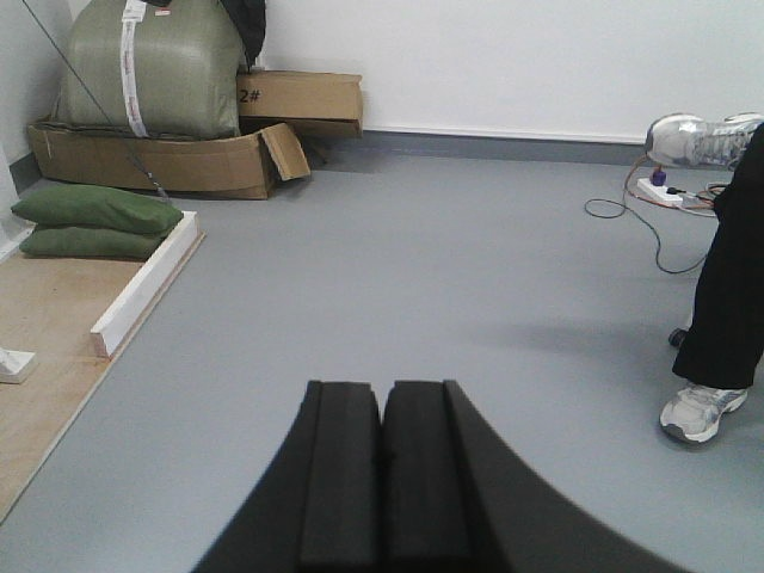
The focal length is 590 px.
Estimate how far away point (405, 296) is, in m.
1.784
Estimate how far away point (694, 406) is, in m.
1.309
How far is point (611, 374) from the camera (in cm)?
150.4
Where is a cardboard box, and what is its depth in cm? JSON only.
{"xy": [322, 104], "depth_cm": 238.8}
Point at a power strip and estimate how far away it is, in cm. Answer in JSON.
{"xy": [659, 193], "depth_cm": 240.0}
